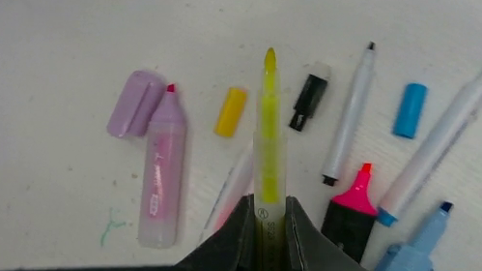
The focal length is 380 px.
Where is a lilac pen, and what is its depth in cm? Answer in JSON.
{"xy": [159, 216], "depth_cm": 23.3}
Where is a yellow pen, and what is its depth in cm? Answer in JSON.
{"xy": [267, 250], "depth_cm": 12.0}
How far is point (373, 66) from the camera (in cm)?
22.6
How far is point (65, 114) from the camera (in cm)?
26.6
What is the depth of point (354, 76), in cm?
22.6
